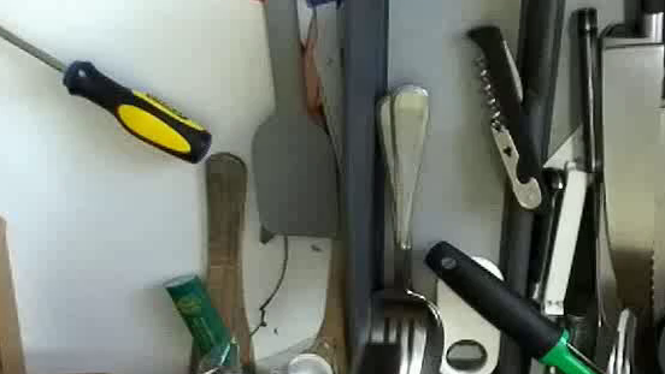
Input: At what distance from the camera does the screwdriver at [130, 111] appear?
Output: The depth of the screwdriver at [130, 111] is 0.591 m.
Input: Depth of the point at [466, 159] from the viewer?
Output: The depth of the point at [466, 159] is 0.585 m.
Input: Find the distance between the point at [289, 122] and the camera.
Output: The estimated depth of the point at [289, 122] from the camera is 0.588 m.
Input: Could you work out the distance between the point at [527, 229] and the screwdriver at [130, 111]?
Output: Measured point to point, the point at [527, 229] and the screwdriver at [130, 111] are 0.267 m apart.
